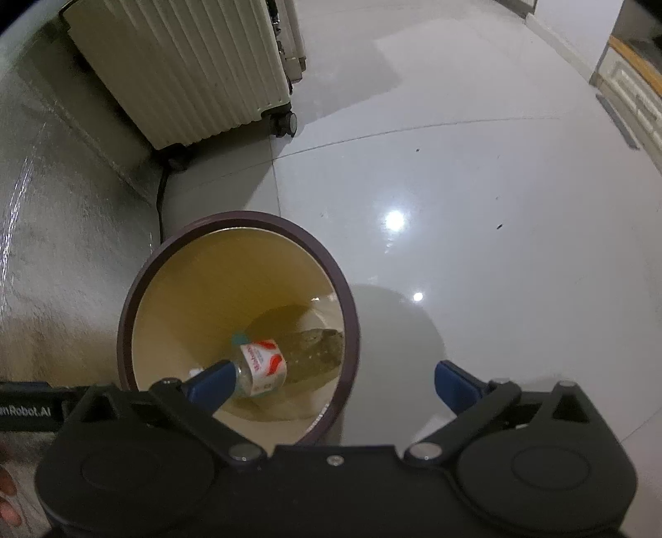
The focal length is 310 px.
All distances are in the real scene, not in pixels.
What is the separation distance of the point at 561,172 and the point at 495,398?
748mm

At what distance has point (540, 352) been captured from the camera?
45.5 cm

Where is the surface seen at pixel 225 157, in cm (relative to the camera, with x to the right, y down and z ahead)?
(-27.3, -31.5, 66.0)

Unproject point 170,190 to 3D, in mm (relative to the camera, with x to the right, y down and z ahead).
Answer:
(-413, -238, 650)

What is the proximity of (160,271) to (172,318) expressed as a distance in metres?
0.07

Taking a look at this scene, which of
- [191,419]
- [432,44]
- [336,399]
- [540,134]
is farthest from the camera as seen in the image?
[432,44]

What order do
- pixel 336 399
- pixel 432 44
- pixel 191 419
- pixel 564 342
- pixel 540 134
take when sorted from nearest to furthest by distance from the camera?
pixel 191 419, pixel 336 399, pixel 564 342, pixel 540 134, pixel 432 44

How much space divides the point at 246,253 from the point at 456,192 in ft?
1.42

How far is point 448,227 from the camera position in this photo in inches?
21.43

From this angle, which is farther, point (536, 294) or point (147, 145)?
point (147, 145)

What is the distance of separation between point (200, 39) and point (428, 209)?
54.2 centimetres

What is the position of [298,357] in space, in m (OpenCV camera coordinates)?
(-0.060, 0.105, 0.455)

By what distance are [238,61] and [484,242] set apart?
583 millimetres

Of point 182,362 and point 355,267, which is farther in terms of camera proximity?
point 355,267

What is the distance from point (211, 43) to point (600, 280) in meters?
0.89

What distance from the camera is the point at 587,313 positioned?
459 mm

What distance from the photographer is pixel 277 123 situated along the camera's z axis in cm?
62.7

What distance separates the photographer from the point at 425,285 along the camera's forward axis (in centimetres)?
51.7

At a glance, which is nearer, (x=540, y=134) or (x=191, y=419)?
(x=191, y=419)

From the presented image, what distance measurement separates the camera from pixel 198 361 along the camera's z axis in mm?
389

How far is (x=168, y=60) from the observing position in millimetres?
387

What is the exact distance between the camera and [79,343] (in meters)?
0.30

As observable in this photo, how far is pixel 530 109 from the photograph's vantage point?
0.62 meters
